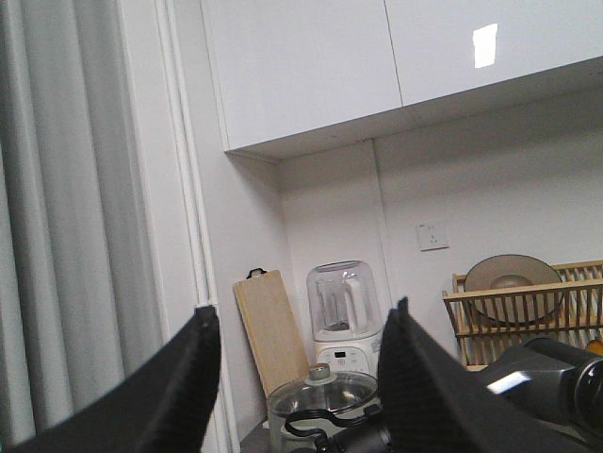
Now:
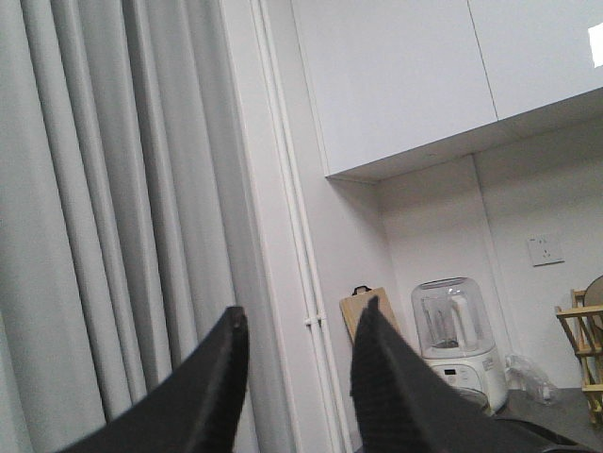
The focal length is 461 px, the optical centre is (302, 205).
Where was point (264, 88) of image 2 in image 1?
[158, 44]
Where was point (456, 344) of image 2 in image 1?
[347, 327]
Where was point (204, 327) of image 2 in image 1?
[72, 313]
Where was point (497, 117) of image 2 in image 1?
[401, 103]
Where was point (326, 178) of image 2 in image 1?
[225, 153]
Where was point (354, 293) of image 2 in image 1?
[249, 276]
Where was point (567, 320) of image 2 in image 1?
[451, 304]
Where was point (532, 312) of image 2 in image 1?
[417, 295]
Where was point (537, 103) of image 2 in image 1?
[438, 92]
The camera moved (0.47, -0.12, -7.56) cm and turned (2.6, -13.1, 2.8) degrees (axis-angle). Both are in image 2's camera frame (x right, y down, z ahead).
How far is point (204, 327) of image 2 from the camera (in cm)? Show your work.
Same point in image 1: (72, 313)
Lens distortion: small
Without the rotation = (72, 313) rotated by (-2.6, 13.1, -2.8) degrees = (196, 334)
Disparity in x = 196 - 204 = -8 px, too small to triangulate
Depth by eye ≈ 89.4 cm
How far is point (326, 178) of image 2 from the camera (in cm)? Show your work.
Same point in image 1: (225, 153)
Lens distortion: small
Without the rotation = (225, 153) rotated by (-2.6, 13.1, -2.8) degrees = (329, 176)
Disparity in x = 329 - 326 = 3 px, too small to triangulate
Depth by eye ≈ 134.7 cm
